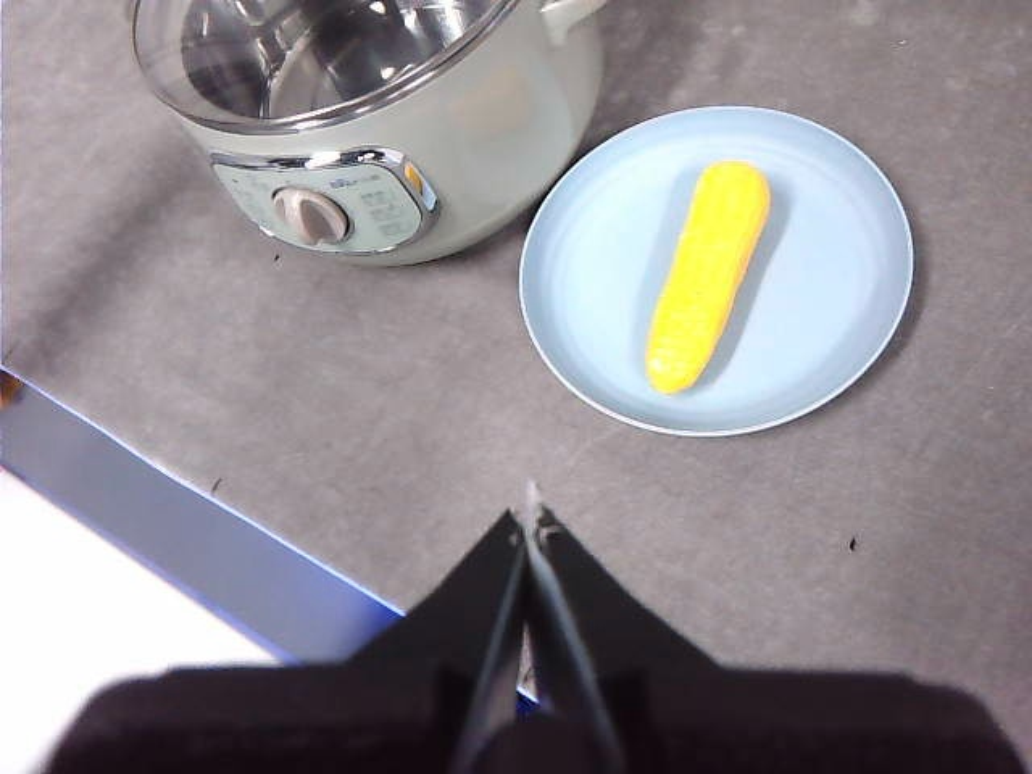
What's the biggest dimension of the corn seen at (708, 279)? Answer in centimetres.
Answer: 12.9
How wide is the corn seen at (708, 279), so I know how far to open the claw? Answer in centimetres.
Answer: 3.5
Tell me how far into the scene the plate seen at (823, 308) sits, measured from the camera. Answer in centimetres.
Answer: 37.8
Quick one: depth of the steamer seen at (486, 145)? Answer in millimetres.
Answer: 376
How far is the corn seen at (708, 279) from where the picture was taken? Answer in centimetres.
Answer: 36.3
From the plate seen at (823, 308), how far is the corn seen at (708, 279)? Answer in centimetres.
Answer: 6.6
